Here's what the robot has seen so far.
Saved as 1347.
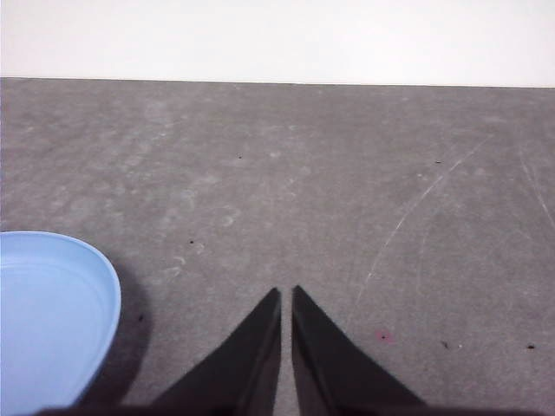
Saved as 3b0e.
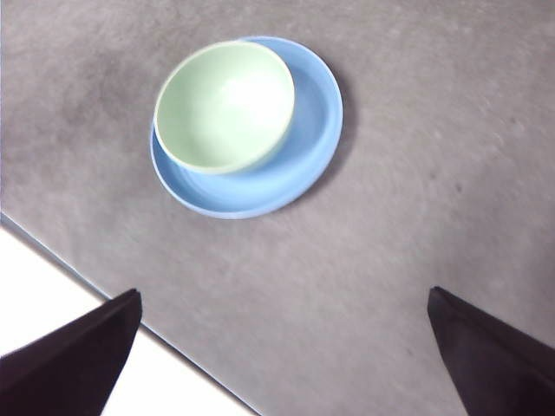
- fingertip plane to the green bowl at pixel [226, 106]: 13 inches
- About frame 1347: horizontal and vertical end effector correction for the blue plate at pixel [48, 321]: left 6 inches, down 4 inches
